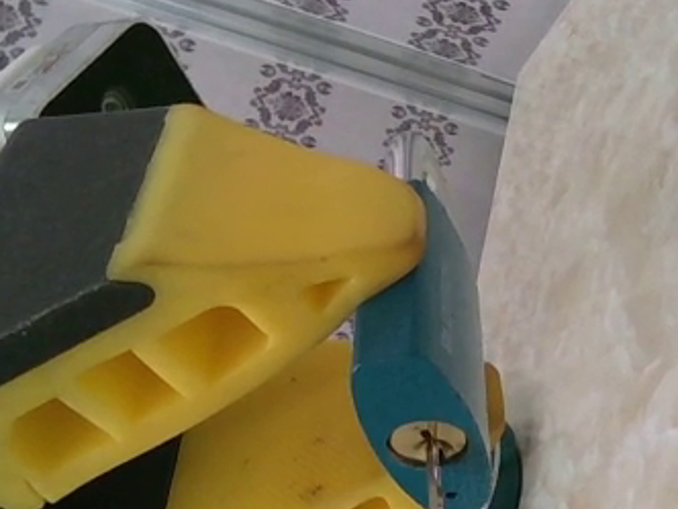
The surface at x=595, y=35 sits 0.55 meters from the camera.
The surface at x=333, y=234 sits 0.10 meters from the camera.
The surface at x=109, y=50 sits 0.18 meters from the camera.
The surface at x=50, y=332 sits 0.09 meters from the camera.
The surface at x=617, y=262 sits 0.40 meters from the camera.
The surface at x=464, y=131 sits 0.82 meters from the camera.
